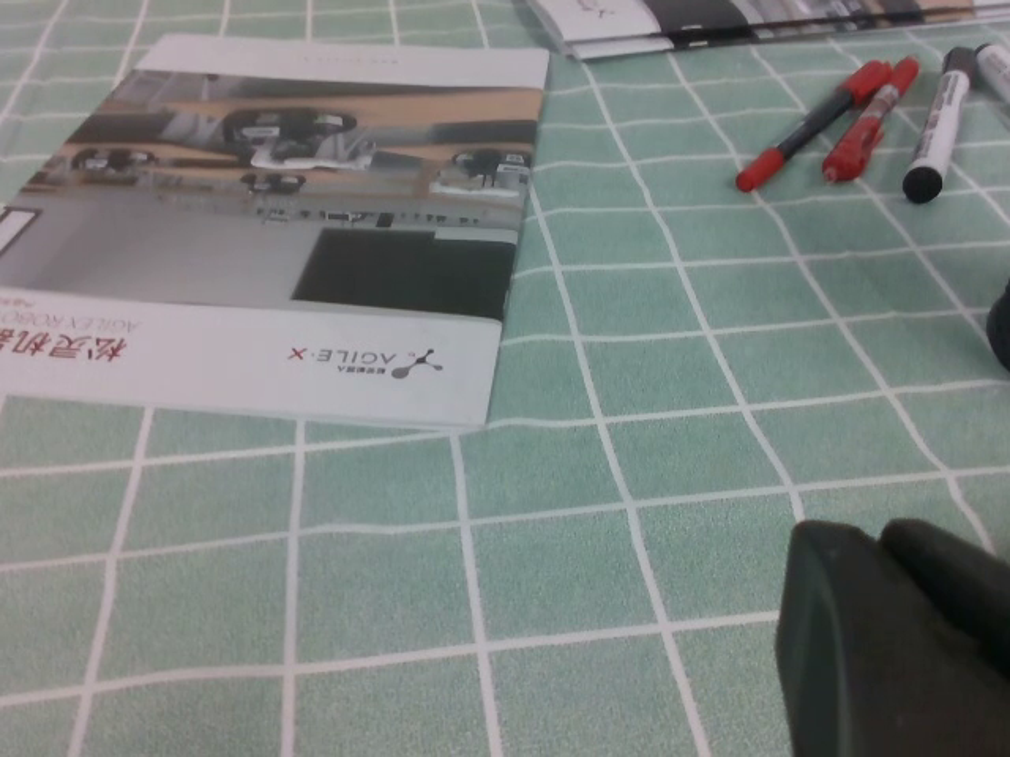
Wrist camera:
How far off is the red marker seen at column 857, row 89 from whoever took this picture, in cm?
46.9
